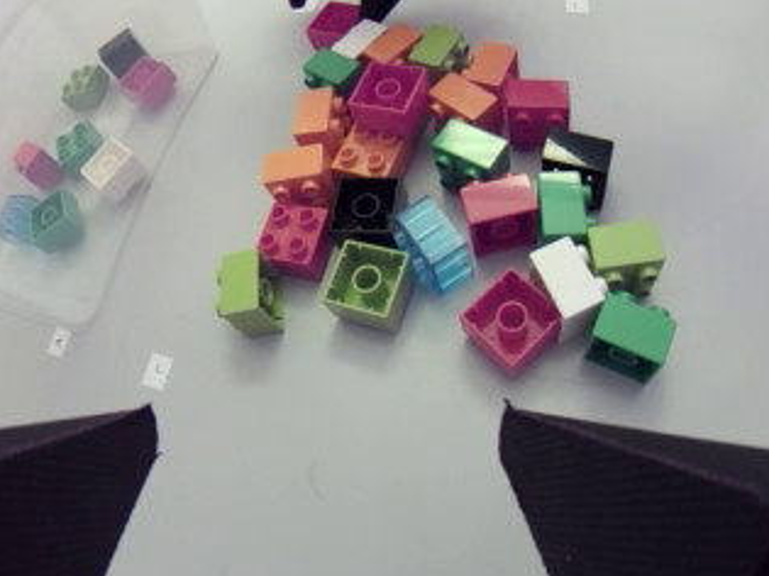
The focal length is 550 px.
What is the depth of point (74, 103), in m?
0.266
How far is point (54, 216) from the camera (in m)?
0.269
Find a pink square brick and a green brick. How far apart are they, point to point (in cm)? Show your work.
Pink square brick: pixel (291, 242), depth ≈ 26.4 cm
Green brick: pixel (367, 279), depth ≈ 25.0 cm
Gap across the image ≈ 3.9 cm
Depth gap = 26.4 − 25.0 = 1.4 cm
Straight-line distance = √(gap across the image² + depth gap²) = √(3.9² + 1.4²) = 4.1 cm
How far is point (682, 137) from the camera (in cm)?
24.3
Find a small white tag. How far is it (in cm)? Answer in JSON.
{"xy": [157, 372], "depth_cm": 28.5}
